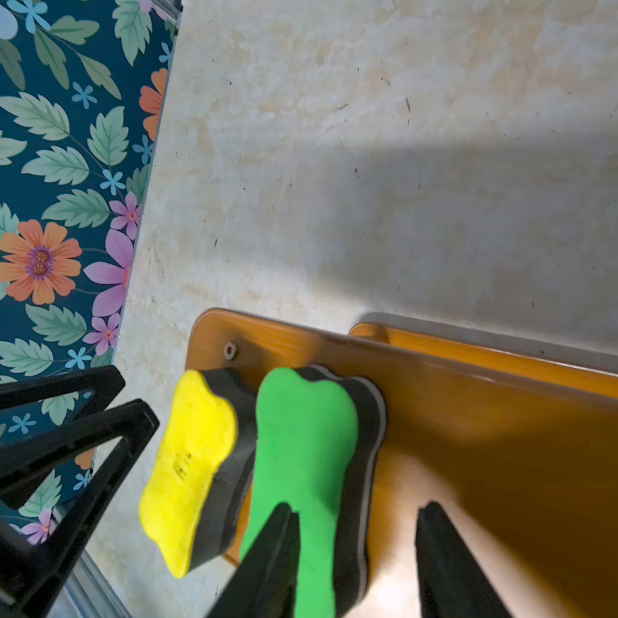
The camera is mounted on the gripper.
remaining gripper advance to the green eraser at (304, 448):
18 millimetres
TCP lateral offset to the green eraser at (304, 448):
13 millimetres left
